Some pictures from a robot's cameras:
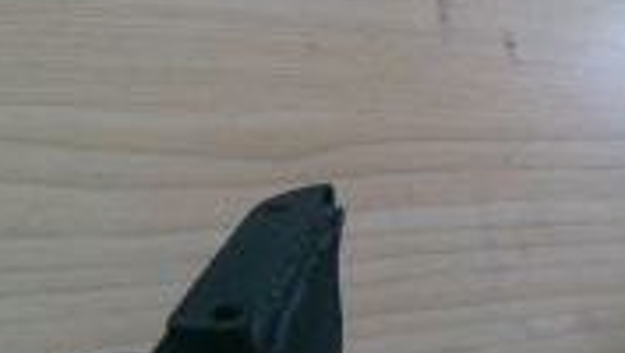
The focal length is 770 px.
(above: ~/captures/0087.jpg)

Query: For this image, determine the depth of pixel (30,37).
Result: Approximately 8.9 in.
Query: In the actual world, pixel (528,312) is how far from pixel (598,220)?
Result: Around 1.5 in, point to point.
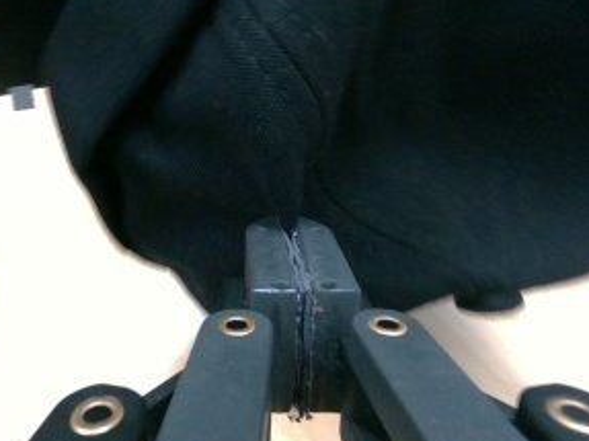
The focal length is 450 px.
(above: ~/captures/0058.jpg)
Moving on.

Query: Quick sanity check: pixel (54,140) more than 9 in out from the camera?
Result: Yes.
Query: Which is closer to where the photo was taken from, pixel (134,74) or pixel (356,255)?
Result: Pixel (134,74), I think.
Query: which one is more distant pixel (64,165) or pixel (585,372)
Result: Pixel (64,165) is the more distant one.
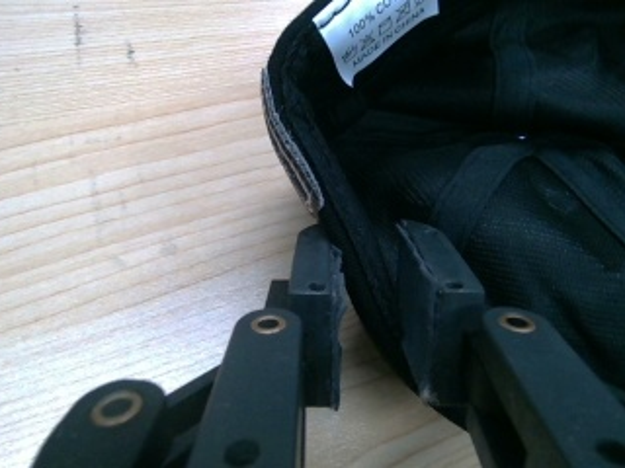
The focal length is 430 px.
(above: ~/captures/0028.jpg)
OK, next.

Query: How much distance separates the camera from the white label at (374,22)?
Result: 3.8 in.
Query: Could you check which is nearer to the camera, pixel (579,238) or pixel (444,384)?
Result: Pixel (444,384) is nearer the lens.
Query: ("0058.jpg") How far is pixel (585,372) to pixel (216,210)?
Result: 8.0 in
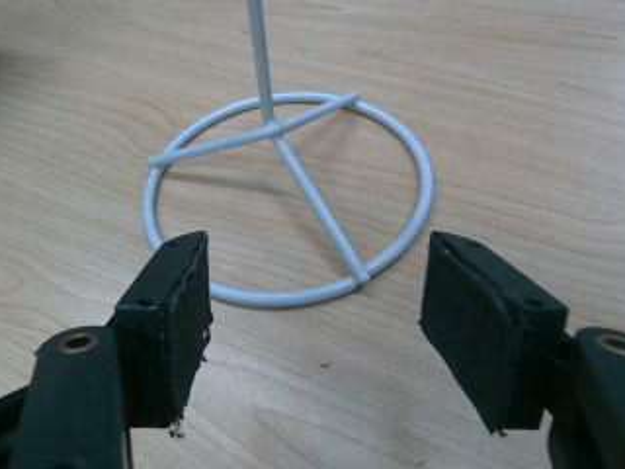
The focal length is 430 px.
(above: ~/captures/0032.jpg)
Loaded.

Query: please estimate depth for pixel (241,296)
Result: 6.5 in from the camera.
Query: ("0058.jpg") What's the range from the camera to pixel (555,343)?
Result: The depth is 9.2 in.
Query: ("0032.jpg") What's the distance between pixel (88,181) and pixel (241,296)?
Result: It comes to 4.6 in.
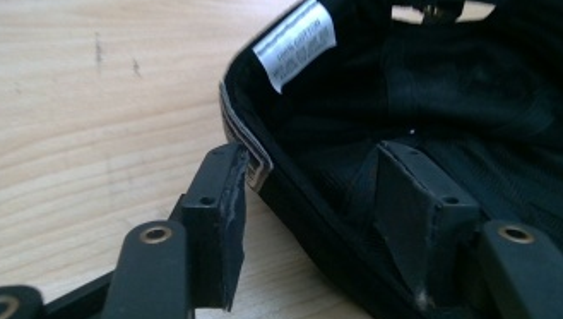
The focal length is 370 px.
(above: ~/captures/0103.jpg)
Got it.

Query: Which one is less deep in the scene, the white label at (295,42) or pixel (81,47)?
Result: Going with the white label at (295,42).
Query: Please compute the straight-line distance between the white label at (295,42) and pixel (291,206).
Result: It's about 2.4 in.
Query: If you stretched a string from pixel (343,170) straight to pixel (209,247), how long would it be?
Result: That's roughly 4.3 in.
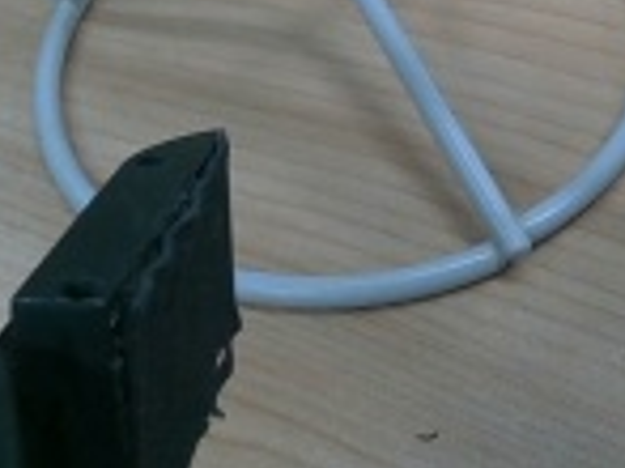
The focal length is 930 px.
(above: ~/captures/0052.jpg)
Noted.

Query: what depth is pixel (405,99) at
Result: About 7.5 in from the camera.
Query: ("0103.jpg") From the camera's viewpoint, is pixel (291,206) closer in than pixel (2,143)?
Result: Yes.
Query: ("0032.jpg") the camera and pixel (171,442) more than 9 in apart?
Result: No.
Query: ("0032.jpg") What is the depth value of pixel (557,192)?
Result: About 7.6 in.
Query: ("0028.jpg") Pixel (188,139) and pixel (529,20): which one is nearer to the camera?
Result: Pixel (529,20) is nearer the lens.
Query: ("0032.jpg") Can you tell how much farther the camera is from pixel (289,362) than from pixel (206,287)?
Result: Pixel (289,362) is farther by 2.2 in.
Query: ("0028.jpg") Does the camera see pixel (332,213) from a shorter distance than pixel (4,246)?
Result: Yes.
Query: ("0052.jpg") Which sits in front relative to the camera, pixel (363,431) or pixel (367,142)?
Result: Closer: pixel (363,431)
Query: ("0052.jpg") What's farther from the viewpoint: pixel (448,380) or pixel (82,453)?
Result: The farther one is pixel (448,380).
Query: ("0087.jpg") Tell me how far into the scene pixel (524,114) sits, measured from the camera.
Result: Approximately 8.7 in.
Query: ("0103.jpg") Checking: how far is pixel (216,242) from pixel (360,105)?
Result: Just about 5.3 in.
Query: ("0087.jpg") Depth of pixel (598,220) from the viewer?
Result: I'd estimate 7.7 in.
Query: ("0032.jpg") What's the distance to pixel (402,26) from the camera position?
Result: Depth: 11.5 in.
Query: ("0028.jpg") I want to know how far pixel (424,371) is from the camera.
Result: Somewhere near 3.1 in.
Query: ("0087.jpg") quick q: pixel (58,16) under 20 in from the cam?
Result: Yes.
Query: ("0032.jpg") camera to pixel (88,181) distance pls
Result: Somewhere near 8.5 in.
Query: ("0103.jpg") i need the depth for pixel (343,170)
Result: Maybe 6.8 in.
